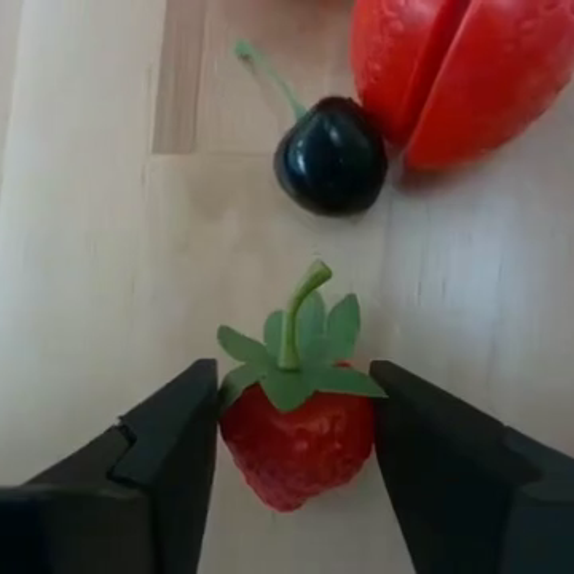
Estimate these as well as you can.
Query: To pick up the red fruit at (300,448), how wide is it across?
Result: 2.6 cm.
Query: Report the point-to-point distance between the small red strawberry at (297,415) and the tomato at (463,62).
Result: 6.7 cm.
